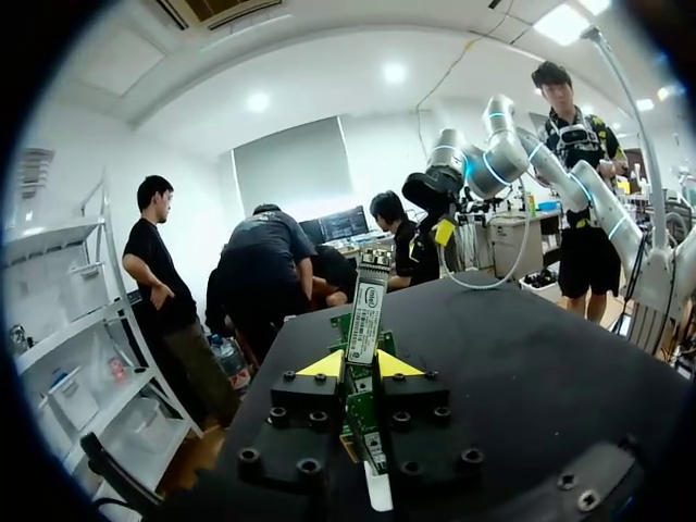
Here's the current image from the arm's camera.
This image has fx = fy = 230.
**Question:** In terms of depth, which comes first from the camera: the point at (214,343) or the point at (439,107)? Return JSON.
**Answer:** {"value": "point at (214,343)"}

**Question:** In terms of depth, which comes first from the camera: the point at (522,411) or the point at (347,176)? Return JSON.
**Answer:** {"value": "point at (522,411)"}

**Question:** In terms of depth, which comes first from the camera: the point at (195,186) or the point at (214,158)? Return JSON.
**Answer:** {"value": "point at (195,186)"}

